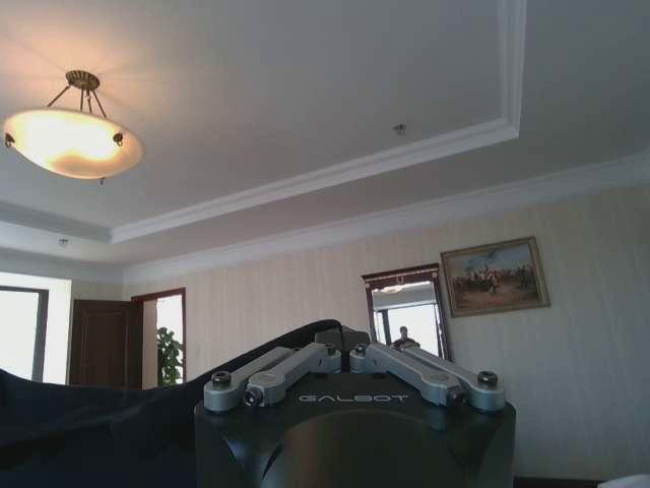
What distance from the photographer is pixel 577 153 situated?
299.1 cm

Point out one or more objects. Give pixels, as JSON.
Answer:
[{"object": "shirt", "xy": [92, 428]}]

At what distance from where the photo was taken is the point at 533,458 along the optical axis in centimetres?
308.0

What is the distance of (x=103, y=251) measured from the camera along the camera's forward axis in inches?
173.02

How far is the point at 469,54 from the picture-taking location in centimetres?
200.3

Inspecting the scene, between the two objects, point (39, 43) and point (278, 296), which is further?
point (278, 296)

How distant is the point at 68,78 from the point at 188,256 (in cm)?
322.9

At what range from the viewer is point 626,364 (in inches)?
115.91

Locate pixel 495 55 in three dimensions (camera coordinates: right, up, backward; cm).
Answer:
(90.7, 98.6, -202.9)

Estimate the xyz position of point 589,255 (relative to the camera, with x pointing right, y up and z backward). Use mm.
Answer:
(2181, -74, -3172)

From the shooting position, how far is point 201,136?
8.275ft

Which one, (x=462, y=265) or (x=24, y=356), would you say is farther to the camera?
(x=24, y=356)

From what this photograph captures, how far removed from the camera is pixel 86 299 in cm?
477.6

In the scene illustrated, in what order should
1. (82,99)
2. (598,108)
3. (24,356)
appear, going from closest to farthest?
(82,99) → (598,108) → (24,356)

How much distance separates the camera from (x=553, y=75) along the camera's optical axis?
203.5cm

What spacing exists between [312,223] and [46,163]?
2.60 meters

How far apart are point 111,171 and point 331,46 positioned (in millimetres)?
1212

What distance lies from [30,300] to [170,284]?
1.49 metres
